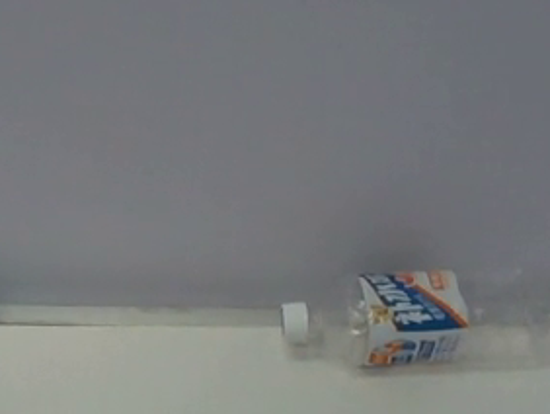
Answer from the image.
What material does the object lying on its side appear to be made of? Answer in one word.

Plastic

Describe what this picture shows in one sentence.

A clear bottle with a white cap and a blue, orange and white label lies on its side on a pale surface in front of a plain grey background.

Where along the depth axis is the spot at (369, 375), counting from the camera in millimetres? Reply in plain English.

The camera is 535 mm from the spot at (369, 375).

Please report the distance between the lens and the red-white-label bottle near (412, 321). Measure in millimetres. Reply in plain English.

About 534 mm.

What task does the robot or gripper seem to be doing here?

Possibly approaching an item to pick up

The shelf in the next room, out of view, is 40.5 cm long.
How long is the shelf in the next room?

40.5 cm

